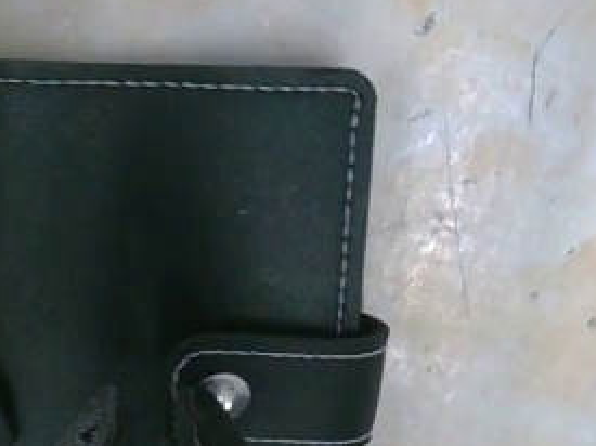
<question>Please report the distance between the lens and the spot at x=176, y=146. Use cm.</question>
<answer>roughly 15.7 cm</answer>
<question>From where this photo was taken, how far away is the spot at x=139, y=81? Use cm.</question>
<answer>roughly 15.6 cm</answer>
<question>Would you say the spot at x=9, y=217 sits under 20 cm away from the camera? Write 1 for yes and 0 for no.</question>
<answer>1</answer>
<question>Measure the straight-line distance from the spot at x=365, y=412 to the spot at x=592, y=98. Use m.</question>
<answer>roughly 0.069 m</answer>
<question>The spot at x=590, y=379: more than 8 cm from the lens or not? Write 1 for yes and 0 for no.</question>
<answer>1</answer>
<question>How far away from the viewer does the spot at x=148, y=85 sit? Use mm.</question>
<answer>roughly 156 mm</answer>
